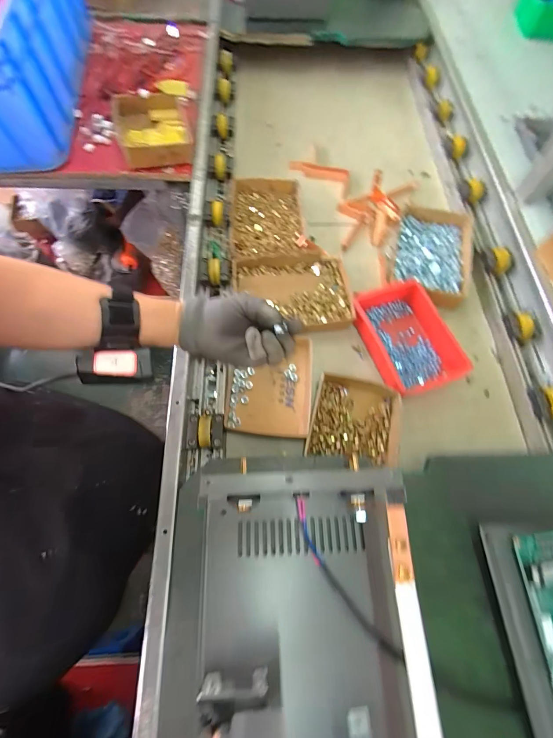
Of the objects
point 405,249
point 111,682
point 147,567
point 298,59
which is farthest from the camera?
point 147,567

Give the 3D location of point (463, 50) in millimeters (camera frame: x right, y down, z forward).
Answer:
(537, -917, 934)

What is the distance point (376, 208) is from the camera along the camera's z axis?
0.73 meters

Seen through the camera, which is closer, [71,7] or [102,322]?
[102,322]

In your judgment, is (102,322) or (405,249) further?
(405,249)

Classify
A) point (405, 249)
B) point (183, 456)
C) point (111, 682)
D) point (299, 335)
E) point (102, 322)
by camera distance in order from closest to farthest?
point (102, 322), point (183, 456), point (299, 335), point (405, 249), point (111, 682)

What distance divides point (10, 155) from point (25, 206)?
552 millimetres

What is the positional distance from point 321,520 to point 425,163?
862mm

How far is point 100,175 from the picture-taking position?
67.4cm

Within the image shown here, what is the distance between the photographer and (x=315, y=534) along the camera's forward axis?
0.40m

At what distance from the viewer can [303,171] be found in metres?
0.81

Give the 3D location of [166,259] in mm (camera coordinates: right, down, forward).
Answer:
(-316, -315, 934)

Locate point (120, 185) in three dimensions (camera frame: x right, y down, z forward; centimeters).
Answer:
(-33.6, -39.5, 69.7)

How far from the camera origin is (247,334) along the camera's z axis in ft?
1.18

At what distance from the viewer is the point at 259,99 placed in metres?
0.95

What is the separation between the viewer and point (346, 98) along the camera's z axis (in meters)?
0.96

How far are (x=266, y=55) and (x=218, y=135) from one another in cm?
35.3

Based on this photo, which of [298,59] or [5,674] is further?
[298,59]

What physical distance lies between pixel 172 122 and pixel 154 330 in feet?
2.06

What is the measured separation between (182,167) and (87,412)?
54.0cm

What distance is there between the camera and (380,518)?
40.1 cm

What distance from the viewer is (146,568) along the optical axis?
3.663 feet

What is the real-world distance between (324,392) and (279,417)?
0.09m
